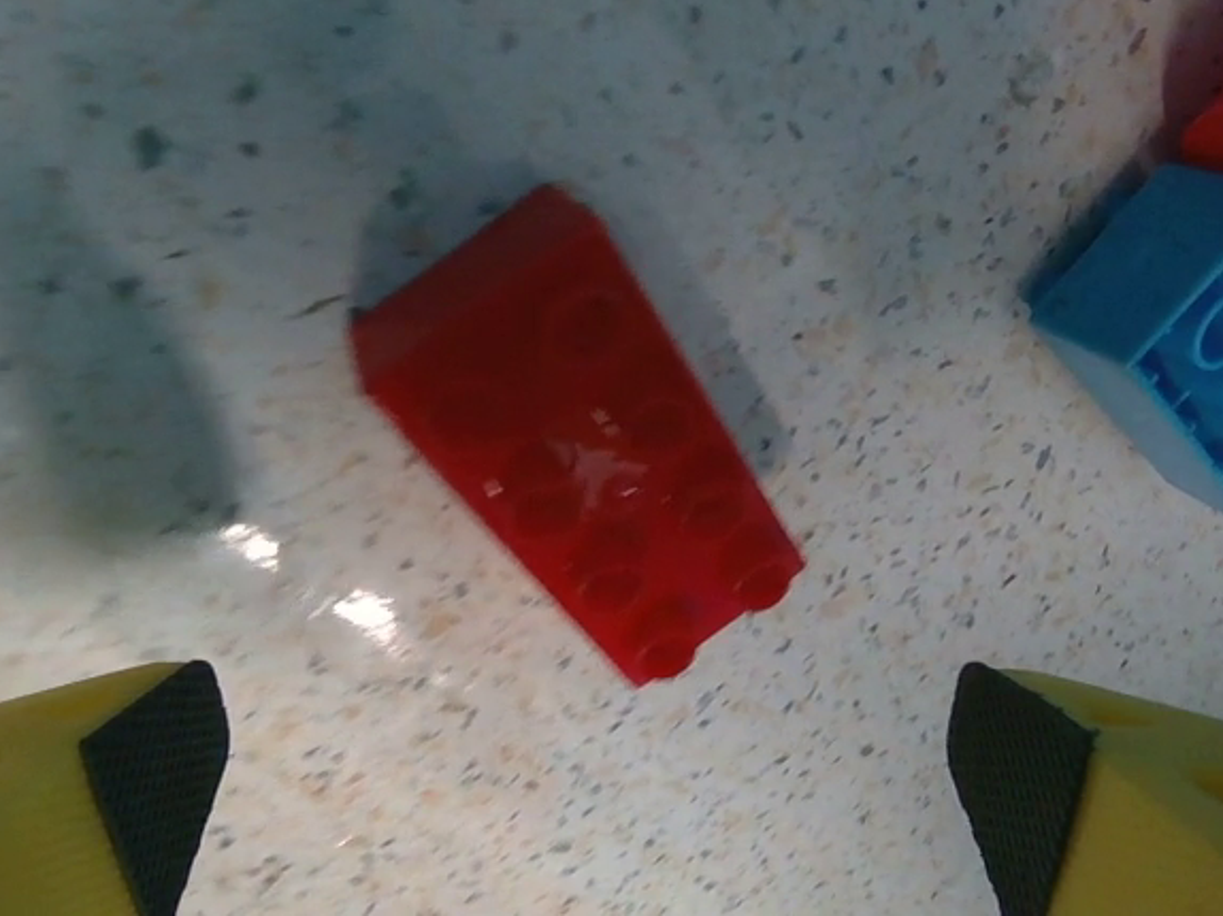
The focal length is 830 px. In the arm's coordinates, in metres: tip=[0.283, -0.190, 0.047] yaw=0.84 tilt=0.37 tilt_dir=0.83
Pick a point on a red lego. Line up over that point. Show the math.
Red lego: pixel (576, 427)
Spot straight below the gripper: (540, 613)
Gap right in the image ≈ 0.006 m
Gap up in the image ≈ 0.027 m
Image right, in the arm's axes = (cos(yaw), sin(yaw)) = (cos(0.84), sin(0.84)) = (0.667, 0.745)
Image up, in the arm's axes = (-sin(yaw), cos(yaw)) = (-0.745, 0.667)
Move = gap right × image right + gap up × image up = 0.006 × (0.667, 0.745) + 0.027 × (-0.745, 0.667) = (-0.016, 0.022) m
Target = tip + move = (0.283, -0.190) + (-0.016, 0.022) = (0.267, -0.168) m
Distance to move = √((-0.016)² + 0.022²) = 0.027 m
Lined up already (within 0.02 m)? 0.027 ≥ 0.02, so no
